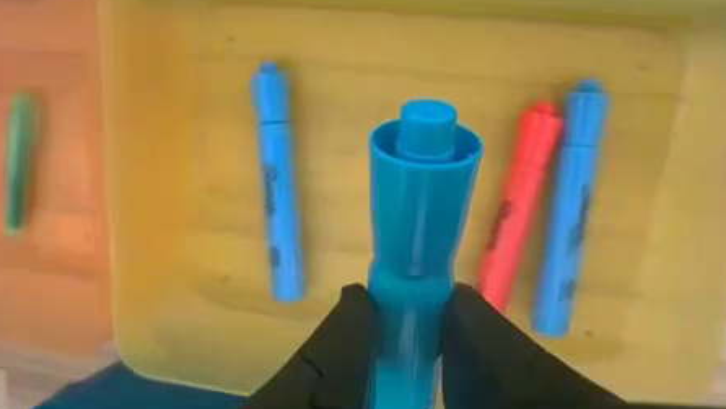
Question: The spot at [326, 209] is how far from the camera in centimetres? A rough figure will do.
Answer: 28 centimetres

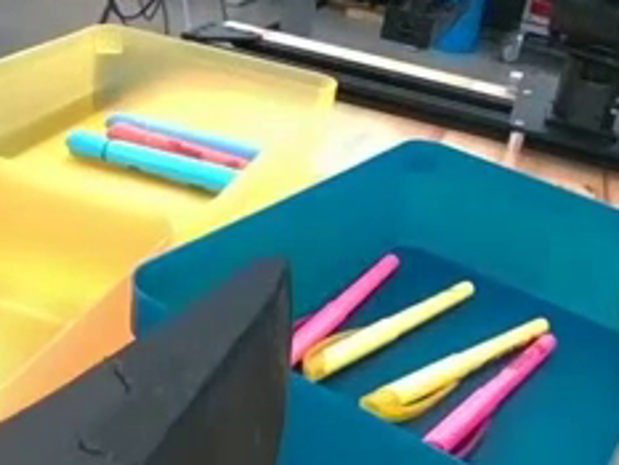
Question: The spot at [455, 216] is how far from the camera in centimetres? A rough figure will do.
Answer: 52 centimetres

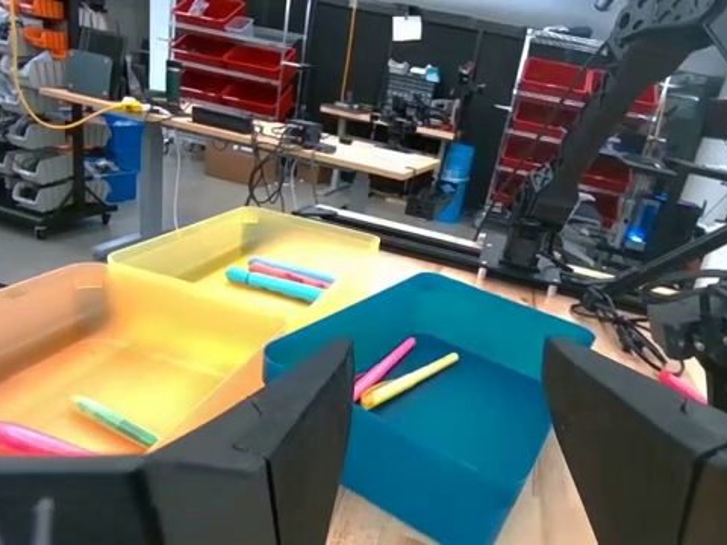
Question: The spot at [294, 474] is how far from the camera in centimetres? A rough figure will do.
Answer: 7 centimetres

